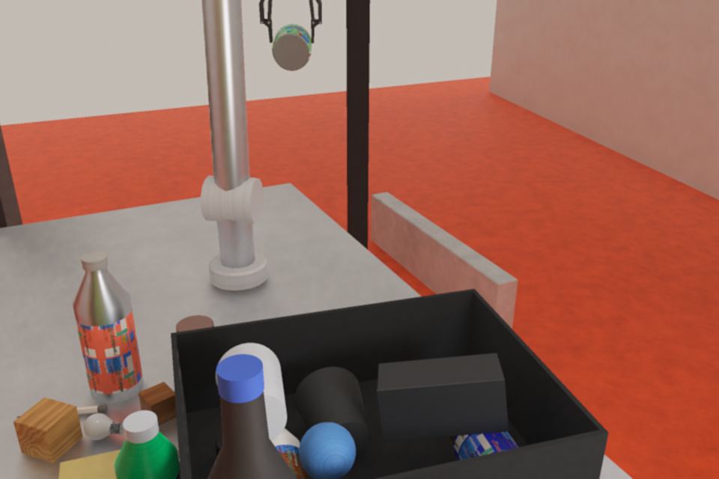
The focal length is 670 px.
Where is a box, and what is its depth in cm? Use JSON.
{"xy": [442, 397], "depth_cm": 70.5}
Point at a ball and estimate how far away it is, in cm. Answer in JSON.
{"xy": [326, 451], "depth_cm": 64.1}
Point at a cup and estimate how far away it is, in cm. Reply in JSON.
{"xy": [334, 403], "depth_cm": 75.2}
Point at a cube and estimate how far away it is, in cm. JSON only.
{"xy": [48, 429], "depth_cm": 75.4}
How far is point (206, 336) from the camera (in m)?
0.813
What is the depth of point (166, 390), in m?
0.840
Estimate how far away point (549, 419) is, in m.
0.741
